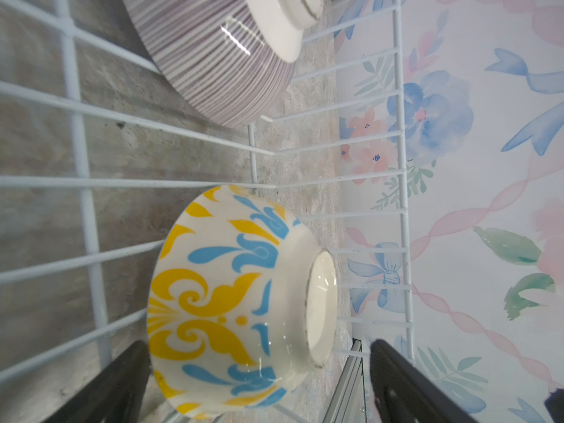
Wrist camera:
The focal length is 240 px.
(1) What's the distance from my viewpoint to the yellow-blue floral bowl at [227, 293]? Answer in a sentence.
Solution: The picture puts the yellow-blue floral bowl at [227, 293] at a depth of 92 mm.
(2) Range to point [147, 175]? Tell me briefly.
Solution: From the lens, point [147, 175] is about 124 mm away.
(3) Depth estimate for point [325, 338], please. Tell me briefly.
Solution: Point [325, 338] has a depth from the camera of 109 mm.
